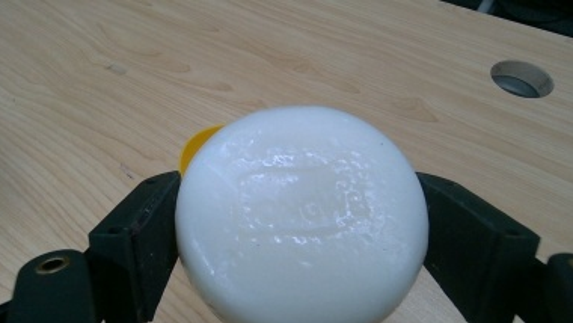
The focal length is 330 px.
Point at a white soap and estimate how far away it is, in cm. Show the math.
Location: (302, 218)
Edges: (177, 227), (427, 227)
Size in pixels = 427 − 177 = 250 px
Physical size ≈ 6.1 cm
Depth = focal length × physical size ÷ size in pixels = 330 × 6.1 ÷ 250 = 8.1 cm
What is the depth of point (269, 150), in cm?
8.3
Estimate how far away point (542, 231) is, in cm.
21.1
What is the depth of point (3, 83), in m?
0.31
